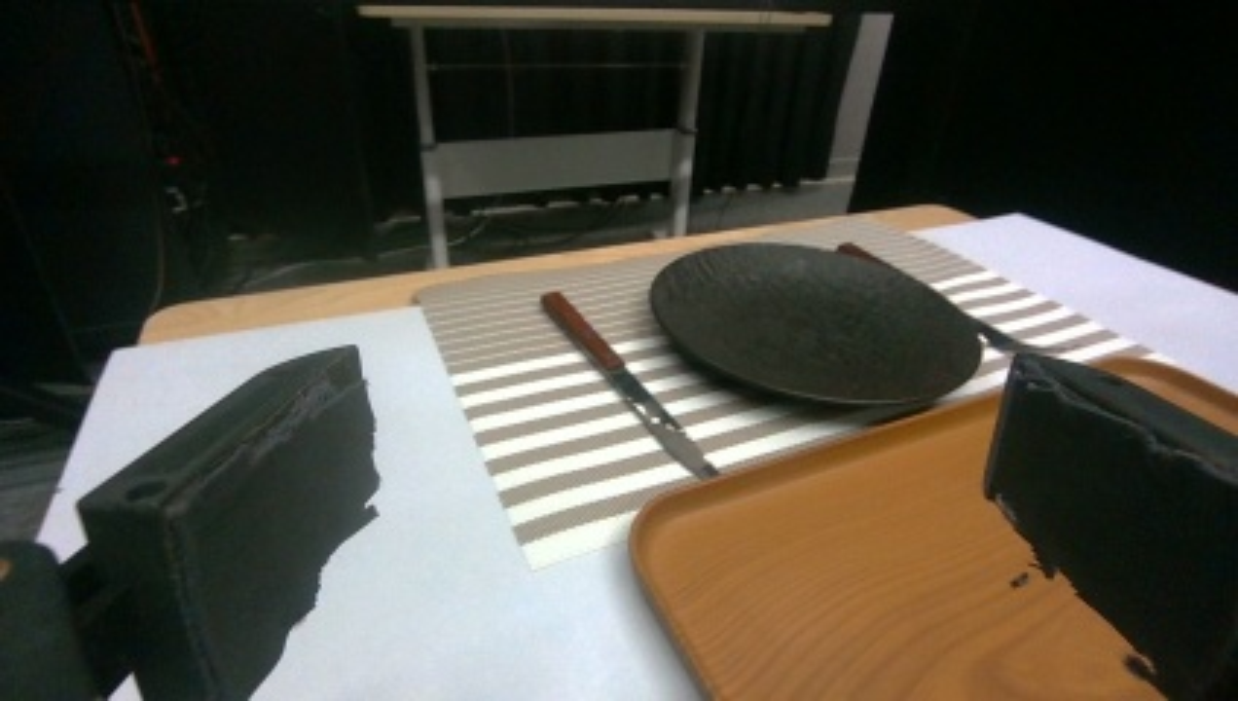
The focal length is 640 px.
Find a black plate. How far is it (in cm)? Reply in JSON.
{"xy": [801, 319], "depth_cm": 43.1}
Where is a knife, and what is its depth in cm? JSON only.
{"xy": [658, 422], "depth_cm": 34.2}
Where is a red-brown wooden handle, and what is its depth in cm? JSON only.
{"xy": [585, 340], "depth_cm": 39.6}
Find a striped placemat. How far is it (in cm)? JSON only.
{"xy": [579, 465], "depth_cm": 31.3}
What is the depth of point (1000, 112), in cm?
128.9
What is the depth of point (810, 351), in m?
0.396
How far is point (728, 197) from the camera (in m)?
2.616
